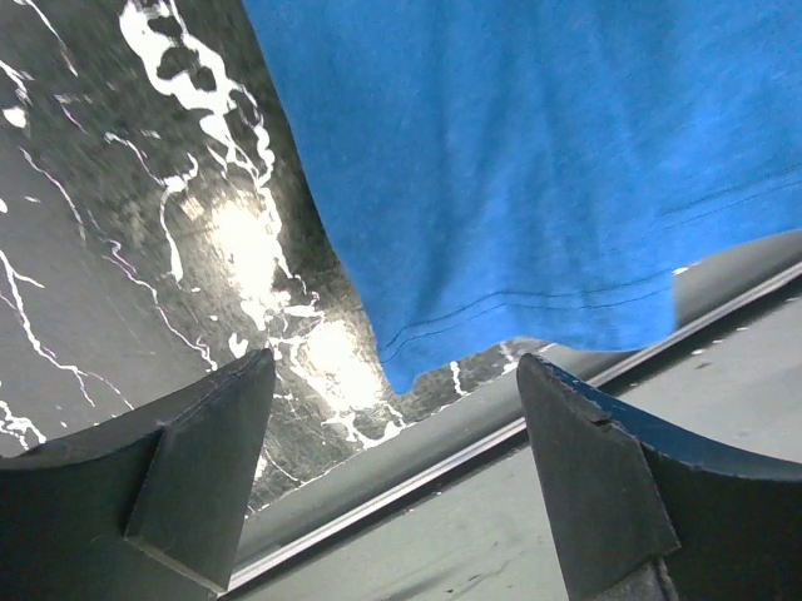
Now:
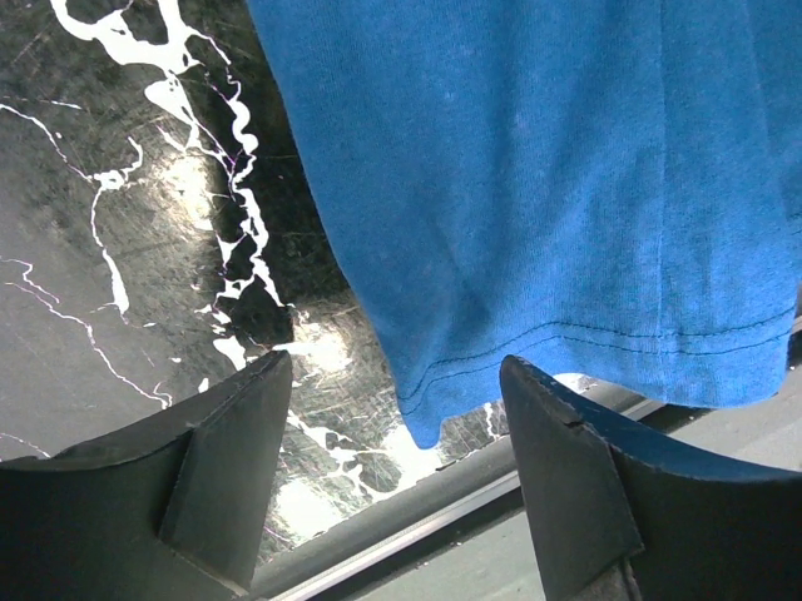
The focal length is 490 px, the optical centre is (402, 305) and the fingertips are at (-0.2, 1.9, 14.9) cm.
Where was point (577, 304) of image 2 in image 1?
[512, 276]
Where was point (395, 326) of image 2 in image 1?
[373, 291]
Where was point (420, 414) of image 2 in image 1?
[395, 363]
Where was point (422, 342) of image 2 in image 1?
[394, 304]
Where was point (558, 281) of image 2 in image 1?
[495, 257]
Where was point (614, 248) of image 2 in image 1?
[529, 227]
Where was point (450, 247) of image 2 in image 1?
[412, 231]
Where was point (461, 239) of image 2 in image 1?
[420, 226]
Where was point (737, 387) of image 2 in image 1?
[632, 333]
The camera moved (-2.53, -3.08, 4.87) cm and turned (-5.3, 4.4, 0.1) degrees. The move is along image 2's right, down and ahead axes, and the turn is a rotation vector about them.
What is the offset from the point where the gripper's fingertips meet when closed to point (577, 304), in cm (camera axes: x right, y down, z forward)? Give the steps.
Match in image 1: (512, 276)
Lens distortion: small
Corrected for the turn = (512, 276) rotated by (5.3, -4.4, -0.1) degrees = (474, 231)
Shift in x = 474 - 577 = -103 px
Pixels from centre = 474 - 402 = 72 px
Depth = (focal length * move right - pixels from centre * move ahead) / shift = (490 * (-2.53) - 72 * 4.87) / (-103) = (-1239.7 - 350.64) / (-103) = -1590.34 / (-103) = 15.4 cm
Right of the camera = (x - centre x) * depth / focal length = (577 - 402) * 15.4 / 490 = 5.5 cm
Down from the camera = (y - centre y) * depth / focal length = (304 - 305) * 15.4 / 490 = 0.0 cm
Offset = (right, down, depth) - fingertips = (5.5, 0.0, 15.4) - (-0.2, 1.9, 14.9) = (5.7, -1.9, 0.5) cm
If I closed now, would that point be between the fingertips? no
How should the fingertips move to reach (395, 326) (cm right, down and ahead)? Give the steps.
Match in image 1: (373, 291)
Lens distortion: small
Corrected for the turn = (373, 291) rotated by (5.3, -4.4, -0.1) degrees = (335, 245)
Shift in y = 245 - 326 = -81 px
Pixels from centre = 245 - 305 = -60 px
Depth = (focal length * move down - pixels from centre * move ahead) / shift = (490 * (-3.08) - (-60) * 4.87) / (-81) = (-1509.2 - (-292.2)) / (-81) = -1217 / (-81) = 15.0 cm
Right of the camera = (x - centre x) * depth / focal length = (395 - 402) * 15.0 / 490 = -0.2 cm
Down from the camera = (y - centre y) * depth / focal length = (326 - 305) * 15.0 / 490 = 0.6 cm
Offset = (right, down, depth) - fingertips = (-0.2, 0.6, 15.0) - (-0.2, 1.9, 14.9) = (0.0, -1.3, 0.1) cm
If I closed now, would that point be between the fingertips? maybe
